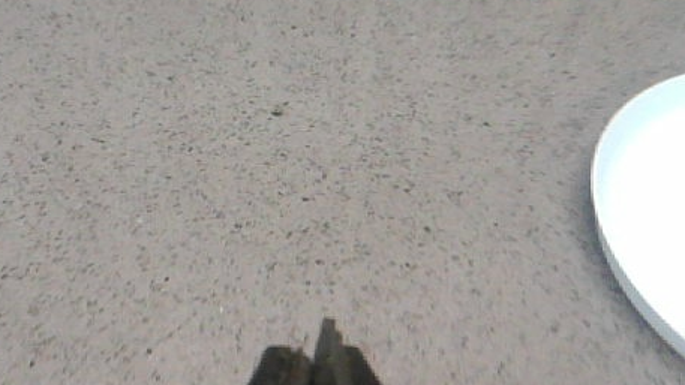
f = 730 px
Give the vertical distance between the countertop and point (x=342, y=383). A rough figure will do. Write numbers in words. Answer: Fourteen centimetres.
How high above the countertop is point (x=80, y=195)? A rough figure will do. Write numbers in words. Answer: Zero centimetres.
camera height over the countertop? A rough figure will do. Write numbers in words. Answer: Twenty-four centimetres.
